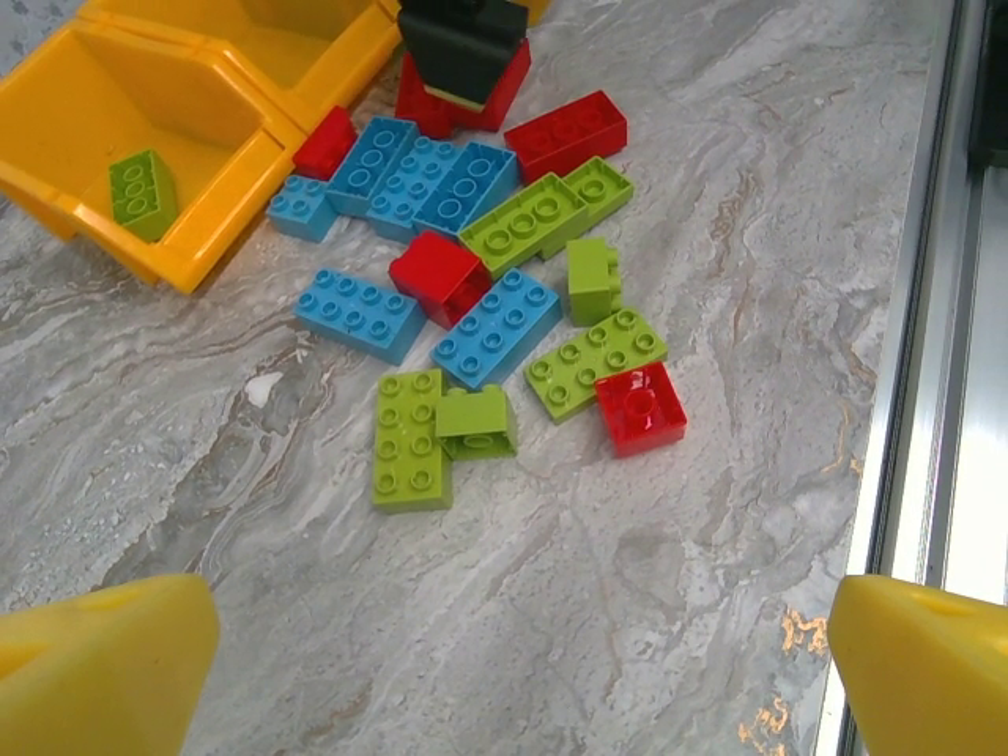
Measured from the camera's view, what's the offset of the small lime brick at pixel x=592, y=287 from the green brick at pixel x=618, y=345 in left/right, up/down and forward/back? 0.013 meters left, 0.027 meters up and 0.008 meters back
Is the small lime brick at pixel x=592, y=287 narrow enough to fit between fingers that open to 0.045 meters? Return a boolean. True
